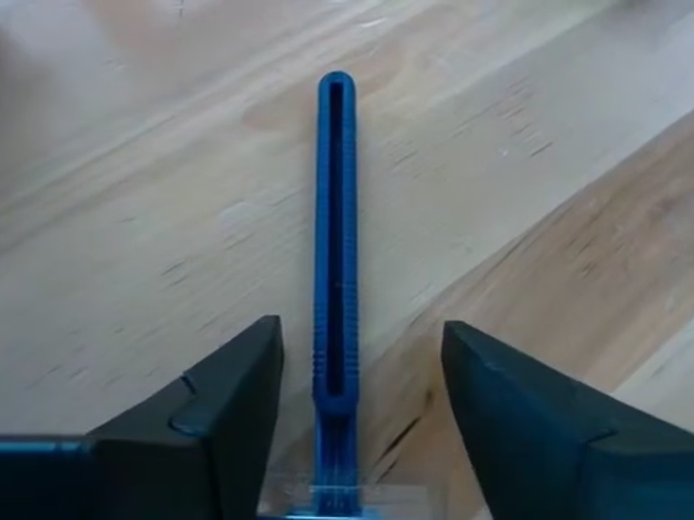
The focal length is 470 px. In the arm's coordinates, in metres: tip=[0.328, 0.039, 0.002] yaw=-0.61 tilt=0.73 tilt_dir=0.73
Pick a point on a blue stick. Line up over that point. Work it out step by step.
Blue stick: at (336, 246)
Going straight down, the gripper lands at: (359, 345)
Error right in the picture: about -0.009 m
Error up in the picture: about 0.021 m
Picture right, in the arm's axes = (cos(yaw), sin(yaw)) = (cos(-0.61), sin(-0.61)) = (0.820, -0.573)
Picture up, in the arm's axes = (-sin(yaw), cos(yaw)) = (0.573, 0.820)
Move = error right * picture right + error up * picture up = -0.009 * (0.820, -0.573) + 0.021 * (0.573, 0.820) = (0.005, 0.022) m
New position = tip + move = (0.328, 0.039) + (0.005, 0.022) = (0.333, 0.061) m
Length of the move = sqrt(0.005^2 + 0.022^2) = 0.023 m
Lined up to begin with (within 0.02 m)? 0.023 >= 0.02, so no
